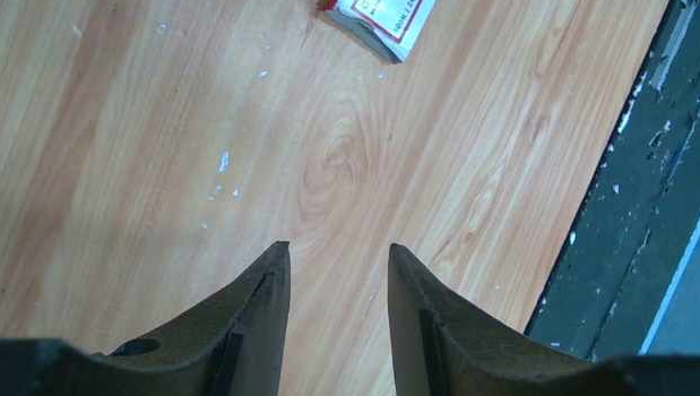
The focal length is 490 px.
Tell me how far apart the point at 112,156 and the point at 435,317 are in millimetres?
138

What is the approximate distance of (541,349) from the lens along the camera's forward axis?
0.08m

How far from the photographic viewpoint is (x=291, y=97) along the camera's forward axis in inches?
7.90

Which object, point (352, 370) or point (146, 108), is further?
point (352, 370)

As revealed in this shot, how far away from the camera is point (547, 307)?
0.30 meters

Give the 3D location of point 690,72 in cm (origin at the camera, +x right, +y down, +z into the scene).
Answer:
(21.7, -8.0, 31.2)

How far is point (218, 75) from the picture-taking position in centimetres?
18.6

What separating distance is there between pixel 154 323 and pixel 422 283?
0.436ft

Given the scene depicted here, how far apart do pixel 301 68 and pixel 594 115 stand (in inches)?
7.23

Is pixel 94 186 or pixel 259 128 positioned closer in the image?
pixel 94 186

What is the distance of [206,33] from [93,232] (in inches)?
3.34

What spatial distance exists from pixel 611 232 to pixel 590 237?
0.02 meters

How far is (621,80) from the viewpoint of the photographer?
0.29 metres

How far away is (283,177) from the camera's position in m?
0.21

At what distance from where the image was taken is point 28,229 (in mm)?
169

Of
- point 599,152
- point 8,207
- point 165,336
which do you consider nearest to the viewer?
point 165,336

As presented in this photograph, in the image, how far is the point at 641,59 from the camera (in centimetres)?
29.3

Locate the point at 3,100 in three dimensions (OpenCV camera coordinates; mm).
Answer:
(-114, -32, 157)

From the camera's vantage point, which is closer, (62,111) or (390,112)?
(62,111)

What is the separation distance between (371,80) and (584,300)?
210 millimetres

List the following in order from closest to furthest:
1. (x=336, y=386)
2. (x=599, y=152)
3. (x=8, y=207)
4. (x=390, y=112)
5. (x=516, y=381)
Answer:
(x=516, y=381) → (x=8, y=207) → (x=390, y=112) → (x=336, y=386) → (x=599, y=152)

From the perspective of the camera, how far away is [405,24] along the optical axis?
8.02 inches

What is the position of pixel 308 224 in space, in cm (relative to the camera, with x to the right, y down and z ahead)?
(-1.9, 1.2, 21.8)
